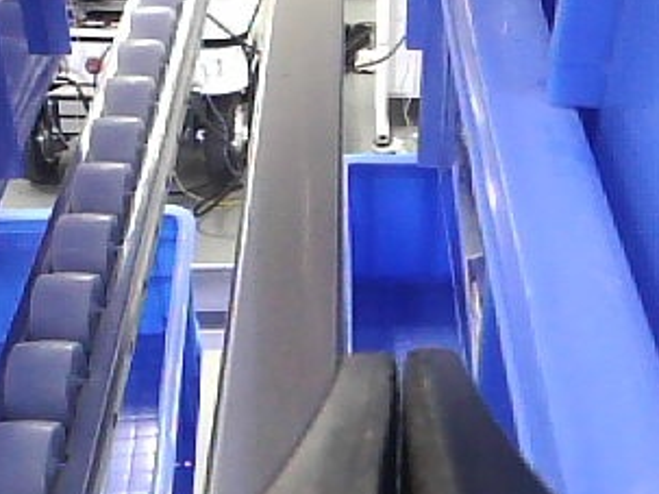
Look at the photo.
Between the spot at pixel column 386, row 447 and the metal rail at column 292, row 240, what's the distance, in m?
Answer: About 0.318 m.
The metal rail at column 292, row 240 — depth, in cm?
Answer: About 41.2 cm.
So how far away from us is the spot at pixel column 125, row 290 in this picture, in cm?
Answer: About 41.6 cm.
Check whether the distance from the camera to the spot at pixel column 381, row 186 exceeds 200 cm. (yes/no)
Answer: No.
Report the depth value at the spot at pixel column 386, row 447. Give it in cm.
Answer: About 9.5 cm.
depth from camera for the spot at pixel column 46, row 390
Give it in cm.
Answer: About 36.5 cm.
